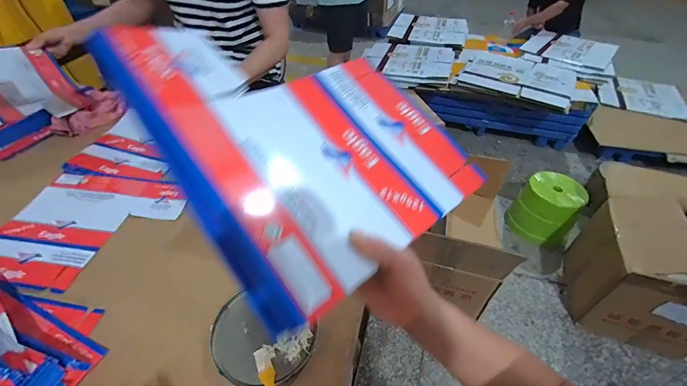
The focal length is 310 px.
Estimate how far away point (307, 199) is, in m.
0.333
